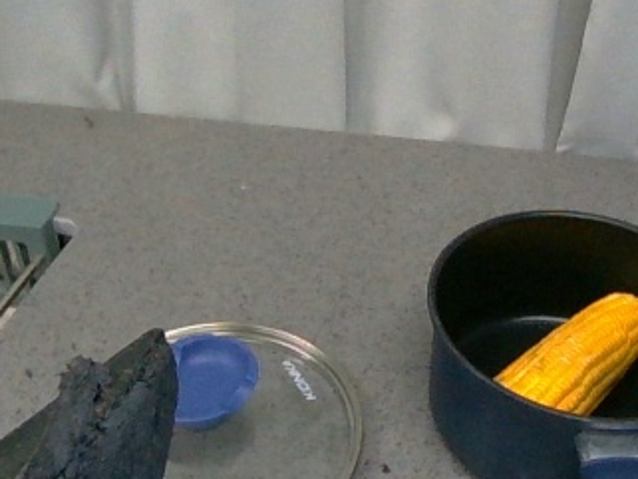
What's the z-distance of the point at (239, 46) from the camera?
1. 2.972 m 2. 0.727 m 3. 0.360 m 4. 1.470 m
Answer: 2. 0.727 m
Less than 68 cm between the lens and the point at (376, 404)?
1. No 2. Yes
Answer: 2. Yes
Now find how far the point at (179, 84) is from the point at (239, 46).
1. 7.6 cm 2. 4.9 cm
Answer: 1. 7.6 cm
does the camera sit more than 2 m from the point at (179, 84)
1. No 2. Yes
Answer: 1. No
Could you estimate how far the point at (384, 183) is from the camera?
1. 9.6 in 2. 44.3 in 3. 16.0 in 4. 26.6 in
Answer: 4. 26.6 in
